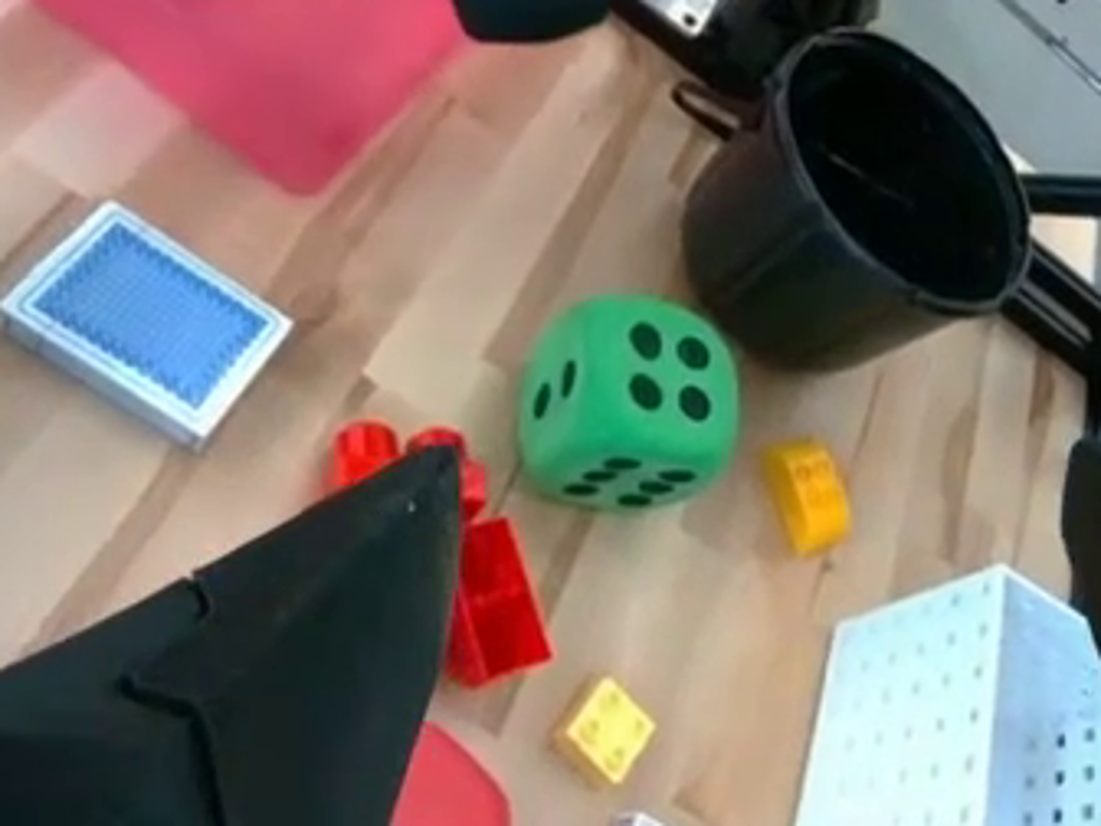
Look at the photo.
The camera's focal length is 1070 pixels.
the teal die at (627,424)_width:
0.102 m
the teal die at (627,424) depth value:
0.459 m
